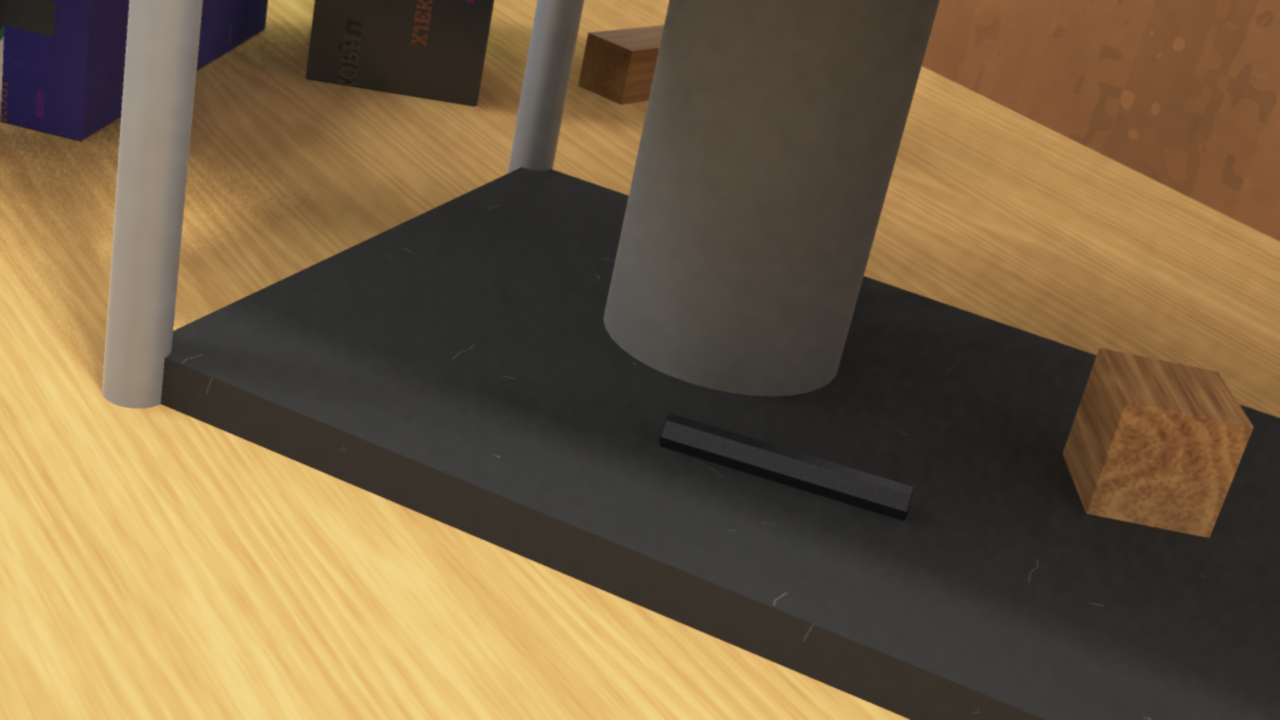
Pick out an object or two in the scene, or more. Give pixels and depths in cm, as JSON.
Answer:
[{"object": "mug", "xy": [762, 186], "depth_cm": 43.7}]

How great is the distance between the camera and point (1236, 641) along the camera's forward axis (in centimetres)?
39.5

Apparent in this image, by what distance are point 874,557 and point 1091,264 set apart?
12.22 inches

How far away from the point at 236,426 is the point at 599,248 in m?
0.163

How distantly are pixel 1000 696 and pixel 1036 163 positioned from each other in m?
0.475

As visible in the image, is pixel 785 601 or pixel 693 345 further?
pixel 693 345

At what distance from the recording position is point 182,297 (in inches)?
18.84

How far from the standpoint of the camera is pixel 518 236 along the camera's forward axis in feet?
1.760

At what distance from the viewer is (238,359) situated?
1.387 ft

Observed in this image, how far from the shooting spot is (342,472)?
0.405 metres

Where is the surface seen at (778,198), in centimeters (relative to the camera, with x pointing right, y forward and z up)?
(3.6, 43.9, 4.2)

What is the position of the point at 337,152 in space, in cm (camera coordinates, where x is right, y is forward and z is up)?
(-11.0, 61.2, 7.6)

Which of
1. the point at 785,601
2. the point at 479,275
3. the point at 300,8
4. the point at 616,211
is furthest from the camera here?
the point at 300,8

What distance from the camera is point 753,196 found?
0.439m

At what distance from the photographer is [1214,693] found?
1.221 feet

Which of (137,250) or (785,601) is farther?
(137,250)

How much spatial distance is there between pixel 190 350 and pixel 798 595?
166 millimetres

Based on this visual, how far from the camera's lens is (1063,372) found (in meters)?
0.524
